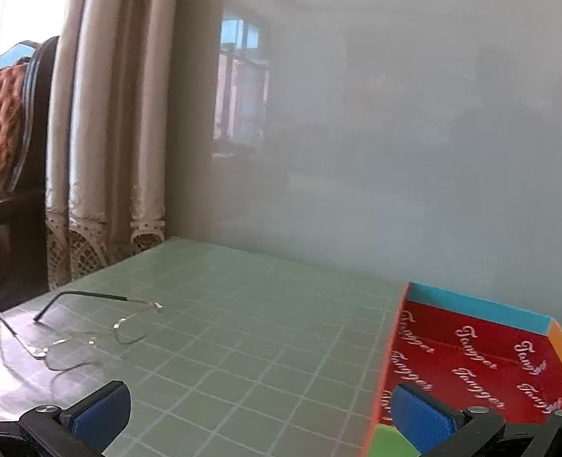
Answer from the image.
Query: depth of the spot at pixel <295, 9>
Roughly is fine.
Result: The spot at pixel <295, 9> sits about 567 mm away.
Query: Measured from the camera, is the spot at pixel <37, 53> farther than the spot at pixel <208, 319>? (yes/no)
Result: Yes
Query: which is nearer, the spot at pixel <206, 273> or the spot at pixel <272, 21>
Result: The spot at pixel <206, 273>, by the look of it.
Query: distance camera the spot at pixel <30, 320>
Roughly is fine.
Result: That's 316 mm.
